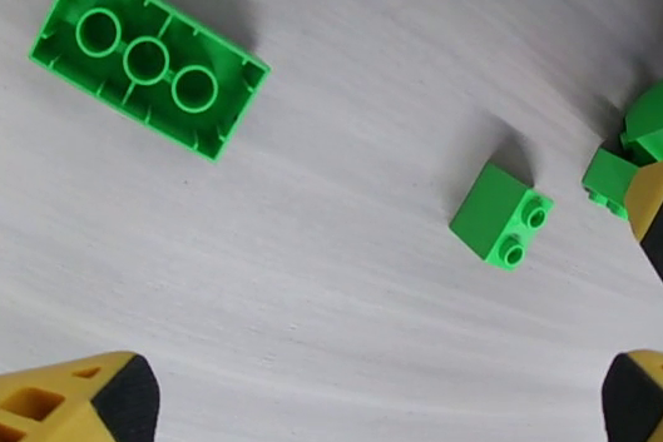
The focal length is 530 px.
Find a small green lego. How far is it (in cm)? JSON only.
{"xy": [498, 219], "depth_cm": 19.3}
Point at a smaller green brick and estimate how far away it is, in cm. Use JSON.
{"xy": [609, 174], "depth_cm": 22.3}
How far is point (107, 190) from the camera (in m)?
0.16
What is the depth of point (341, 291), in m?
0.20
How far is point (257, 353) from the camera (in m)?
0.20
